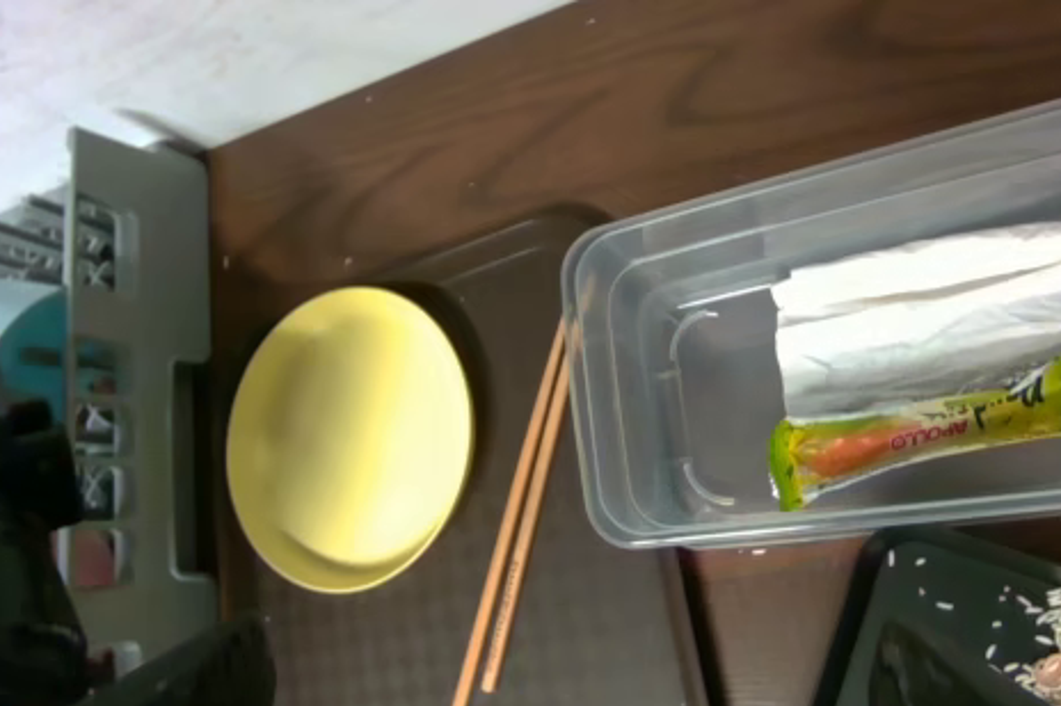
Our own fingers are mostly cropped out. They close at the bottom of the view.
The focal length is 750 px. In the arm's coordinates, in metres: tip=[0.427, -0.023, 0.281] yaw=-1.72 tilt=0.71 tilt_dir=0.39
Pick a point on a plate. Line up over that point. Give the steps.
Plate: pixel (348, 453)
Going straight down, the gripper lands at: (808, 574)
Error right in the image: about -0.272 m
Error up in the image: about 0.068 m
Image right, in the arm's axes = (cos(yaw), sin(yaw)) = (cos(-1.72), sin(-1.72)) = (-0.149, -0.989)
Image up, in the arm's axes = (-sin(yaw), cos(yaw)) = (0.989, -0.149)
Move = error right * image right + error up * image up = -0.272 * (-0.149, -0.989) + 0.068 * (0.989, -0.149) = (0.108, 0.259) m
New position = tip + move = (0.427, -0.023) + (0.108, 0.259) = (0.535, 0.236) m
Distance to move = sqrt(0.108^2 + 0.259^2) = 0.281 m
Lined up to begin with (within 0.02 m)? 0.281 >= 0.02, so no
